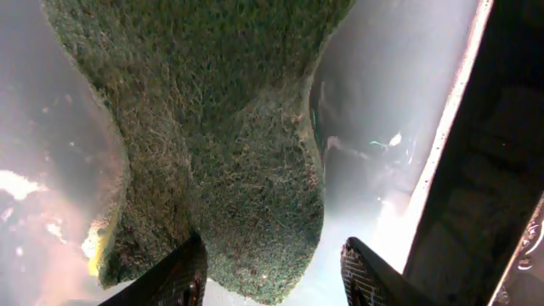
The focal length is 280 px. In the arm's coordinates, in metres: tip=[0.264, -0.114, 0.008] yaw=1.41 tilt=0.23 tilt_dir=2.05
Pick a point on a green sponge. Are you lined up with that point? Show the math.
Green sponge: at (230, 153)
Going straight down, the gripper lands at: (271, 251)
Error right in the image ≈ -0.012 m
Error up in the image ≈ 0.037 m
Image right, in the arm's axes = (cos(yaw), sin(yaw)) = (cos(1.41), sin(1.41)) = (0.160, 0.987)
Image up, in the arm's axes = (-sin(yaw), cos(yaw)) = (-0.987, 0.160)
Move = error right · image right + error up · image up = -0.012 · (0.160, 0.987) + 0.037 · (-0.987, 0.160) = (-0.038, -0.006) m
Target = tip + move = (0.264, -0.114) + (-0.038, -0.006) = (0.226, -0.120) m
Length of the move = √((-0.038)² + (-0.006)²) = 0.038 m
Lined up (within 0.02 m)? 0.038 ≥ 0.02, so no
